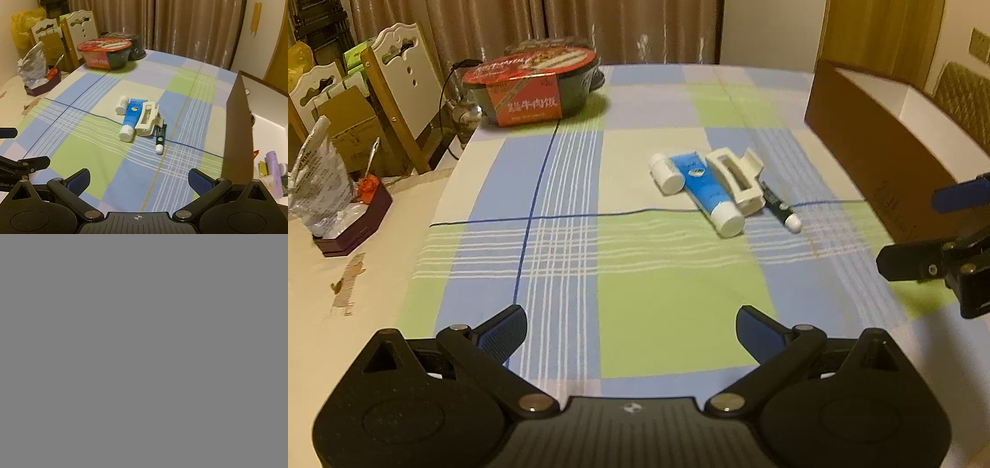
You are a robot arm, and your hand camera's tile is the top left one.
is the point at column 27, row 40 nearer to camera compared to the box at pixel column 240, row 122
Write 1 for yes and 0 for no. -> 0
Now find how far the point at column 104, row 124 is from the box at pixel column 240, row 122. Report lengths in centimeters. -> My estimate is 29.2 cm.
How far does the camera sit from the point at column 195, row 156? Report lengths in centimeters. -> Depth: 29.8 cm.
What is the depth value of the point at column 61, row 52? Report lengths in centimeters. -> I'd say 101.7 cm.
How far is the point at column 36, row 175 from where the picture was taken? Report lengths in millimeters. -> Its depth is about 247 mm.
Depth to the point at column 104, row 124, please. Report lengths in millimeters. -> I'd estimate 353 mm.
